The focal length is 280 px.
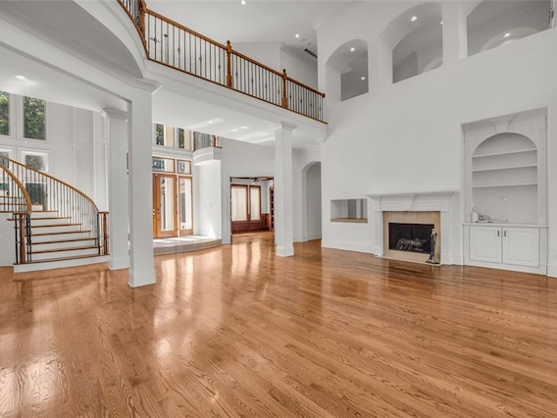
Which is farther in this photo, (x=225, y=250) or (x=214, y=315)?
(x=225, y=250)

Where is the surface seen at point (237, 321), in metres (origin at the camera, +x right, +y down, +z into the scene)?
(-0.43, 1.21, 3.05)

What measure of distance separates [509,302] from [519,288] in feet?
2.78

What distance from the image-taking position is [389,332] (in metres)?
2.71

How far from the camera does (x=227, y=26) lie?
27.9 feet

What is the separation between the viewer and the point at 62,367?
2.24 m

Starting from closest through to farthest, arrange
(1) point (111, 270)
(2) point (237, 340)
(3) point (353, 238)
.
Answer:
(2) point (237, 340) → (1) point (111, 270) → (3) point (353, 238)

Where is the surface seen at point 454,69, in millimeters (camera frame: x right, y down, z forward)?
(3726, -2954, 5892)

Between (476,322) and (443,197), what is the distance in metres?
3.57

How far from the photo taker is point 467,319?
2974 millimetres

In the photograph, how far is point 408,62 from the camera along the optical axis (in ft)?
31.1

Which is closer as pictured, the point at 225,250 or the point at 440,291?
the point at 440,291

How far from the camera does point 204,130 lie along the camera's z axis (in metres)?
7.42

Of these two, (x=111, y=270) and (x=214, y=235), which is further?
(x=214, y=235)

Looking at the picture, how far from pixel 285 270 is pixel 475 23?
8109 mm

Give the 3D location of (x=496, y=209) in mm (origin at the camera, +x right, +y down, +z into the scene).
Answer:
(4617, 10, 5873)

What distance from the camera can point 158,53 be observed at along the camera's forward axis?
27.9 ft

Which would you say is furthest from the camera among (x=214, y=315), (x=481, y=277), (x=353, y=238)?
(x=353, y=238)

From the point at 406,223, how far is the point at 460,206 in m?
1.14

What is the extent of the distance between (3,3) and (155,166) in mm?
7859

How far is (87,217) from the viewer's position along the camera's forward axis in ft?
25.7

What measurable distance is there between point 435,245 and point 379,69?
460cm

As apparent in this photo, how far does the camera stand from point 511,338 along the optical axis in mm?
2526
